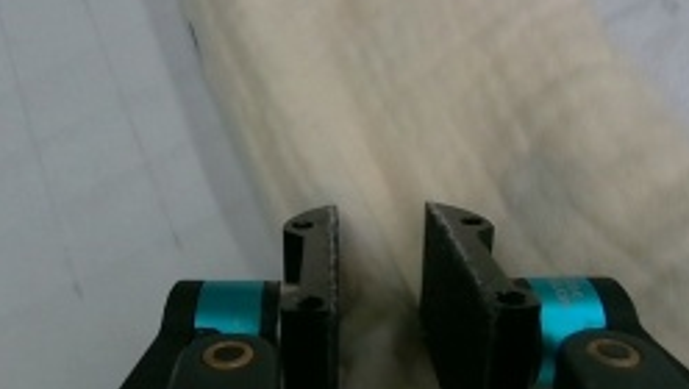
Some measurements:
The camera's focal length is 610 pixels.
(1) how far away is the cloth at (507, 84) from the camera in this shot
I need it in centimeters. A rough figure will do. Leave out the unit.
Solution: 13
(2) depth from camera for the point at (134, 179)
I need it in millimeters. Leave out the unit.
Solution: 137
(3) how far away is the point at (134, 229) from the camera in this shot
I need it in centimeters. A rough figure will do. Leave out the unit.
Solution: 13
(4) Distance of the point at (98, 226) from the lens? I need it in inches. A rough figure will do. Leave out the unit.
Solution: 5
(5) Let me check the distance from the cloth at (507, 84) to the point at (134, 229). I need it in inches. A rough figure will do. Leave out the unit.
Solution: 3
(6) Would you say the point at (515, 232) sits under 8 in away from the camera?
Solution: yes
